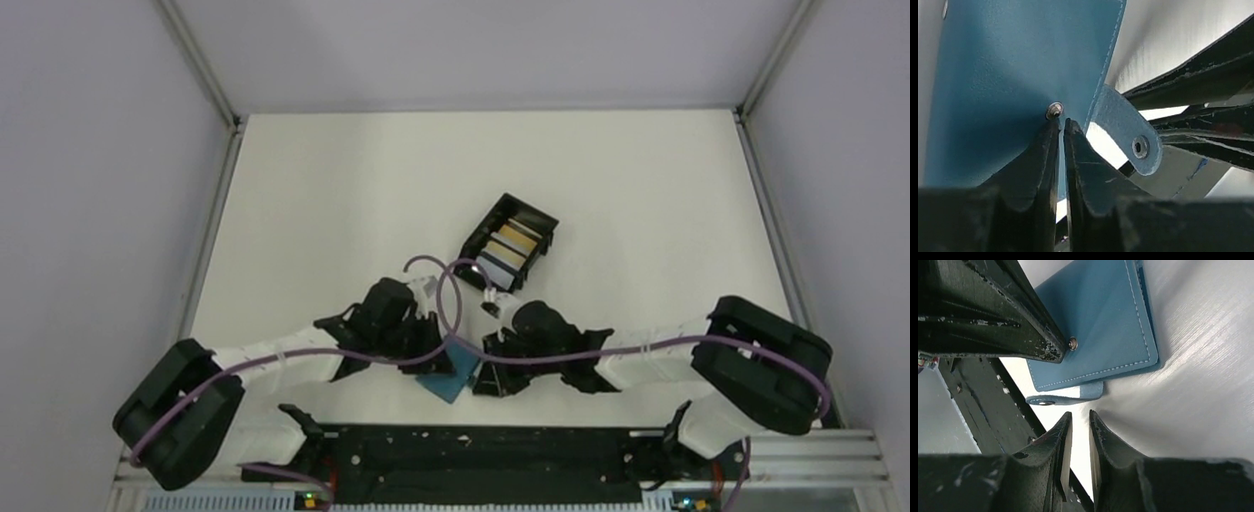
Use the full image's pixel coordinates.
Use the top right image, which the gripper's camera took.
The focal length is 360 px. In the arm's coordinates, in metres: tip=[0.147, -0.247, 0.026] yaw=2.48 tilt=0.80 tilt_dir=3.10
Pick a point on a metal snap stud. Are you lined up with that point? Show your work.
Metal snap stud: pixel (1053, 109)
Where the gripper would land if it went straight down: (1036, 113)
Offset right in the picture ~ -0.001 m
Offset up in the picture ~ 0.009 m
Picture right, in the arm's axes = (cos(yaw), sin(yaw)) = (cos(2.48), sin(2.48)) = (-0.789, 0.614)
Picture up, in the arm's axes = (-sin(yaw), cos(yaw)) = (-0.614, -0.789)
Move = offset right * picture right + offset up * picture up = -0.001 * (-0.789, 0.614) + 0.009 * (-0.614, -0.789) = (-0.005, -0.008) m
New position = tip + move = (0.147, -0.247) + (-0.005, -0.008) = (0.142, -0.255) m
Distance to move = sqrt((-0.005)**2 + (-0.008)**2) = 0.009 m
Lined up (within 0.02 m)? 0.009 < 0.02, so yes
